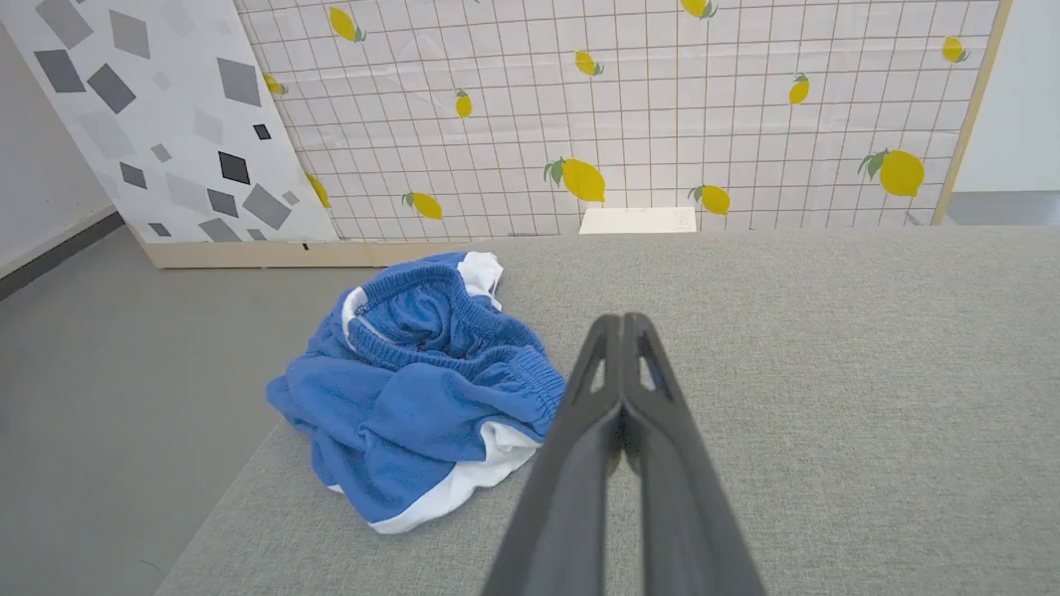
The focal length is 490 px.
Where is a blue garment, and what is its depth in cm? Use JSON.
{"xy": [421, 388], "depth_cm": 25.1}
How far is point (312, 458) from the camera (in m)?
0.273
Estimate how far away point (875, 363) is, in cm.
29.5
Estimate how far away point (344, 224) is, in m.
1.096
